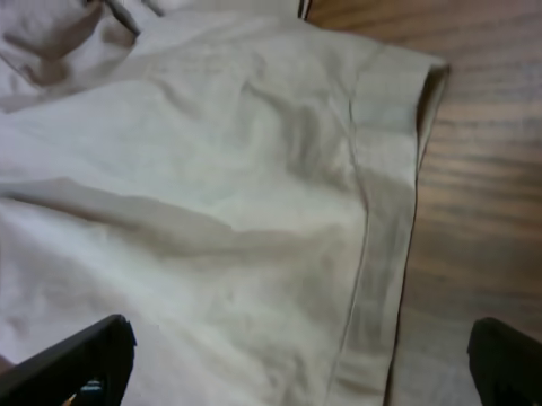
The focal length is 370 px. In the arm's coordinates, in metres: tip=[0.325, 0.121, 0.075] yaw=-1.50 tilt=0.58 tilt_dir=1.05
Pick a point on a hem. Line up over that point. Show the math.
Hem: pixel (383, 259)
Spot straight below the gripper: (392, 256)
Gap right in the picture ≈ -0.004 m
Gap up in the picture ≈ -0.002 m
Picture right, in the arm's axes = (cos(yaw), sin(yaw)) = (cos(-1.50), sin(-1.50)) = (0.071, -0.997)
Picture up, in the arm's axes = (-sin(yaw), cos(yaw)) = (0.997, 0.071)
Move = gap right × picture right + gap up × picture up = -0.004 × (0.071, -0.997) + (-0.002) × (0.997, 0.071) = (-0.002, 0.004) m
New position = tip + move = (0.325, 0.121) + (-0.002, 0.004) = (0.323, 0.125) m
Length of the move = √((-0.002)² + 0.004²) = 0.004 m
Already lined up (within 0.02 m)? 0.004 < 0.02, so yes
